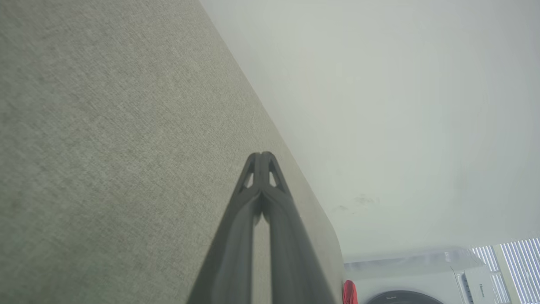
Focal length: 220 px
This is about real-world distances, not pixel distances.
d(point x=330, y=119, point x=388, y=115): 172 millimetres
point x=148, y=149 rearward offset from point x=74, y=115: 38 millimetres
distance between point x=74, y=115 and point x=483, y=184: 1124 millimetres
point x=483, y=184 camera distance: 767 millimetres
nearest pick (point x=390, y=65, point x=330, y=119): point x=390, y=65
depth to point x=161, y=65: 201 millimetres
